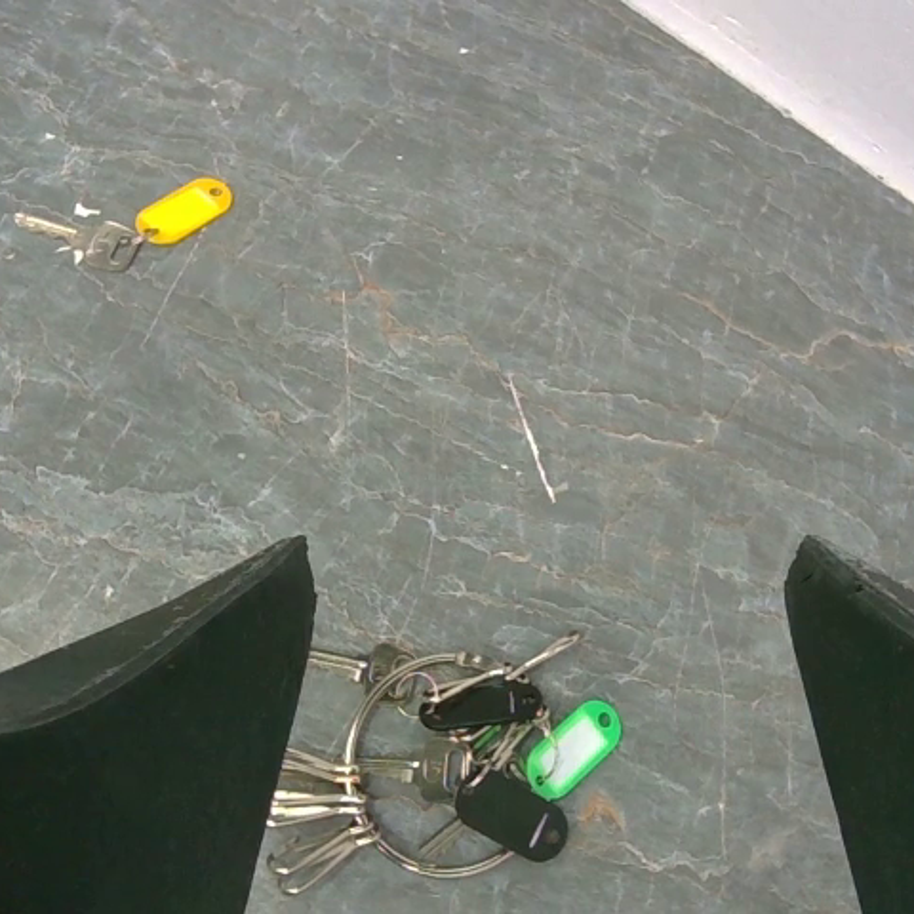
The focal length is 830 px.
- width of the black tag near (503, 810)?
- 2.2 centimeters.
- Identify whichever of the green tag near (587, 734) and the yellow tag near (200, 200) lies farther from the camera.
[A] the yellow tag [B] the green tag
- [A] the yellow tag
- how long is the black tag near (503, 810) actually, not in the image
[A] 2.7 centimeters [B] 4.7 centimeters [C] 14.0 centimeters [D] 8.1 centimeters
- [B] 4.7 centimeters
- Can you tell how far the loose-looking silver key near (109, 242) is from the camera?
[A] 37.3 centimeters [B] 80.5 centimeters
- [A] 37.3 centimeters
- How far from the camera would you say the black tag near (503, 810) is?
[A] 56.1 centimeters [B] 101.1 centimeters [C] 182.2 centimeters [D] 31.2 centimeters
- [D] 31.2 centimeters
